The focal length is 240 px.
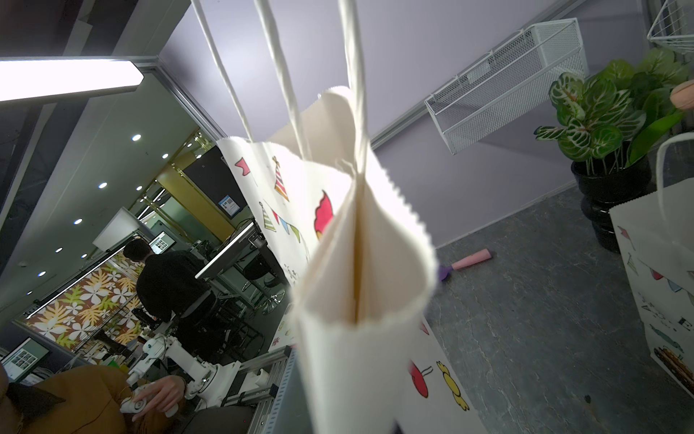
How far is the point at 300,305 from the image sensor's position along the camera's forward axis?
60 millimetres

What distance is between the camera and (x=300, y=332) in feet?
0.209

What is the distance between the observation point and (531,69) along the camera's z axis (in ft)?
1.828

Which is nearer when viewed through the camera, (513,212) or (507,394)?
(507,394)

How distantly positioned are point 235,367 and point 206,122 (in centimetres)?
88.3

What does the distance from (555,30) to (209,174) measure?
3.332ft

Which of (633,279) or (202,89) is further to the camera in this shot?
(202,89)

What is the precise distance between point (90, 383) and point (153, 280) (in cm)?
167.3

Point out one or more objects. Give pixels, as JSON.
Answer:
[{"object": "paper bag", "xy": [360, 282]}]

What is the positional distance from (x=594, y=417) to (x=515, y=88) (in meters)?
0.508

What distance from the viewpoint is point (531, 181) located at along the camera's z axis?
0.673 meters

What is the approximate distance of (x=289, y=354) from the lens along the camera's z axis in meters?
0.870

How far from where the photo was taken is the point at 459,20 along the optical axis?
1.833ft

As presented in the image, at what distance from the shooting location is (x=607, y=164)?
402 mm

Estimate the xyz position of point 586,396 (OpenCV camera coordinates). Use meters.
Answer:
(0.353, 0.258, 0.361)

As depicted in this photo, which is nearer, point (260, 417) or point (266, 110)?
point (260, 417)

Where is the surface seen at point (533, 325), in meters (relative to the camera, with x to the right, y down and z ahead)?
(0.357, 0.207, 0.468)

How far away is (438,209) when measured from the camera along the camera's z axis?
2.500 ft
